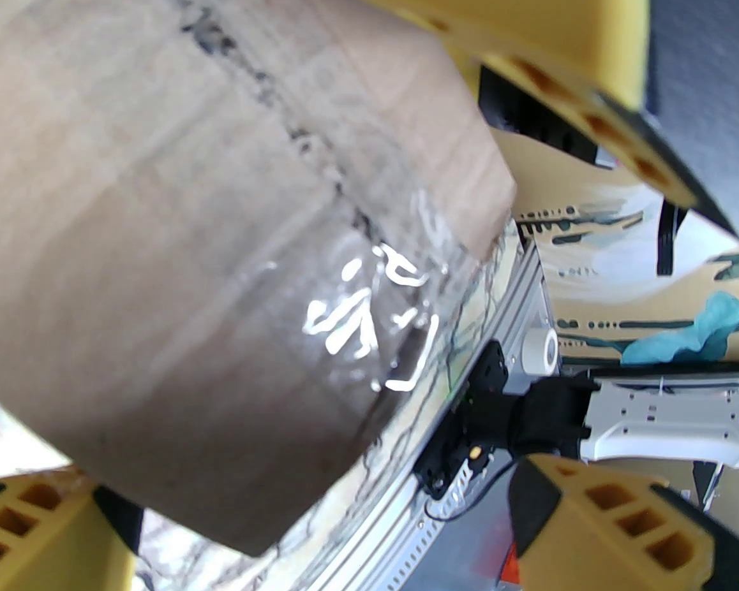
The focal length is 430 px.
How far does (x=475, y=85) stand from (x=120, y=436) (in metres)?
0.15

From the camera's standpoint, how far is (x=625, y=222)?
528 millimetres

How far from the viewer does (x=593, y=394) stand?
1.137 feet

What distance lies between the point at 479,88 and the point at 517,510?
13.5 centimetres

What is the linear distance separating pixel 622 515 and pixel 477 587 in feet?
2.13

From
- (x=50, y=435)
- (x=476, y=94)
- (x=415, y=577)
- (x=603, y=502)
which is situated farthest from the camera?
(x=415, y=577)

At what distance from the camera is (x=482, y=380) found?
0.47 metres

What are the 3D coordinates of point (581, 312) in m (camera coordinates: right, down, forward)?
(0.368, 0.033, 0.668)

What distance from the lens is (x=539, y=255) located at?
649 millimetres

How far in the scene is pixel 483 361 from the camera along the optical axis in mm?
477

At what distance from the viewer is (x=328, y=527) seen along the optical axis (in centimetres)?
30.8

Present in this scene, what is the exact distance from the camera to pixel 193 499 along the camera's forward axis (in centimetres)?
6.7

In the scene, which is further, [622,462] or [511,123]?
[622,462]

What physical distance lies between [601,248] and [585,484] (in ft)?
1.97

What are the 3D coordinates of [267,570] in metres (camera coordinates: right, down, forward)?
(-0.071, 0.210, 0.262)

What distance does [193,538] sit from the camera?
221 mm

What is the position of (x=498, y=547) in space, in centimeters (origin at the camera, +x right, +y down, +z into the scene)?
(22.0, 41.1, 57.5)

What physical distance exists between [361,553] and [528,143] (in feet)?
1.79

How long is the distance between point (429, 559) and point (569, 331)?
0.47m

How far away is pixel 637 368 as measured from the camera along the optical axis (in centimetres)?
64.9

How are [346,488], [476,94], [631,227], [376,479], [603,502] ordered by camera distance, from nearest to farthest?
[603,502], [476,94], [346,488], [376,479], [631,227]

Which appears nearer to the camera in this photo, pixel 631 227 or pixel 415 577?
pixel 415 577

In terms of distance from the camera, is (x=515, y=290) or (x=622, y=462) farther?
(x=515, y=290)
